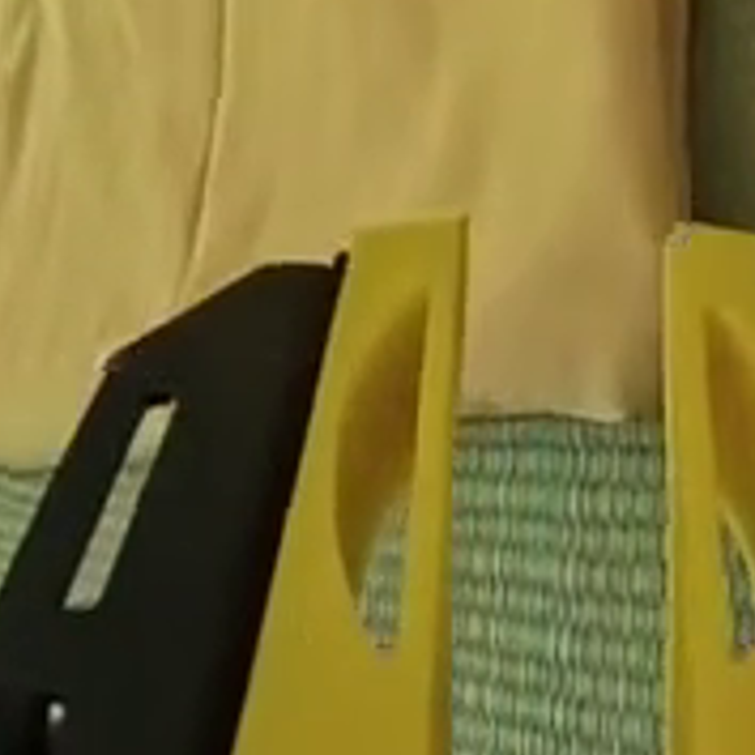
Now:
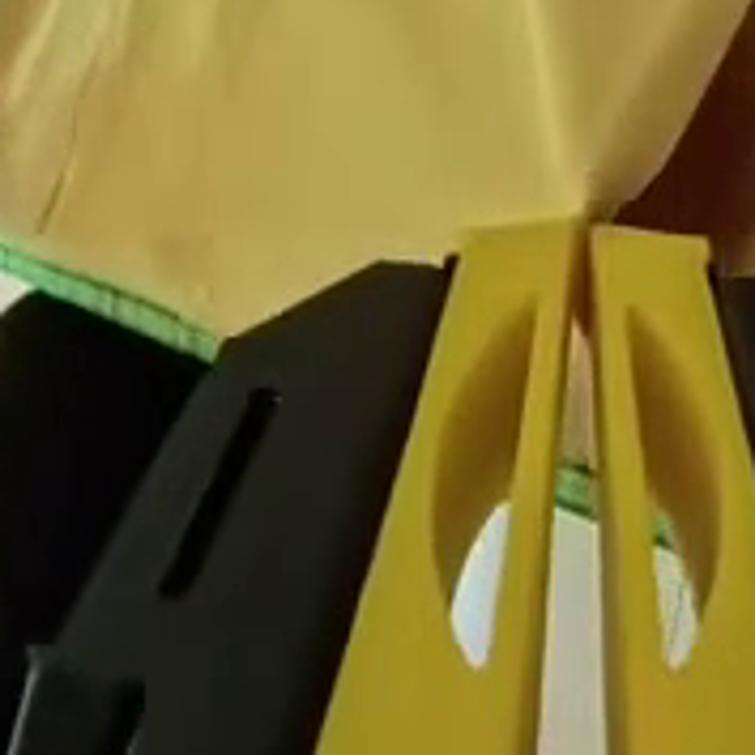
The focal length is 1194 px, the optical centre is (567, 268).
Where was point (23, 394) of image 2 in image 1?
out of view
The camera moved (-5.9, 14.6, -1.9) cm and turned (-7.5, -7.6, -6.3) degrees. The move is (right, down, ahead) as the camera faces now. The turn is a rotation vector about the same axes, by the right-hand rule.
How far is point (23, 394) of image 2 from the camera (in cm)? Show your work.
In image 1: out of view, so can't triangulate
Depth ≈ 56.7 cm
